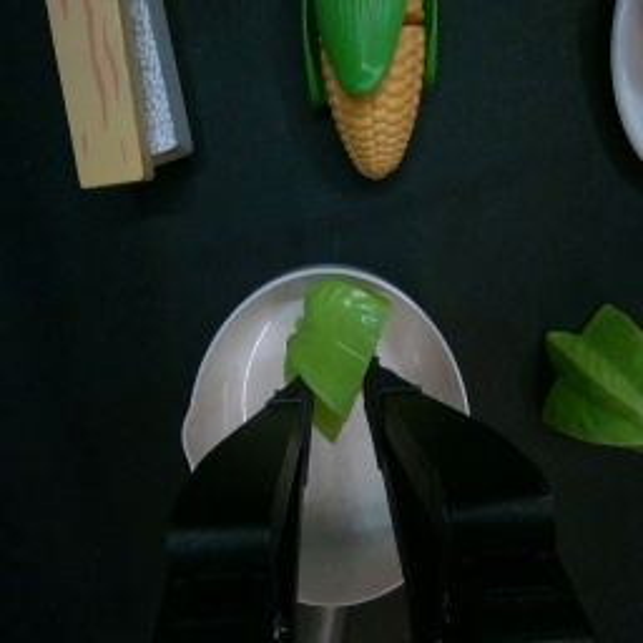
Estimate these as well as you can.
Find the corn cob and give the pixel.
<370, 91>
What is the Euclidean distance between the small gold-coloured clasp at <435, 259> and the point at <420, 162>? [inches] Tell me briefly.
I'd need a view that shows the small gold-coloured clasp, and this one doesn't.
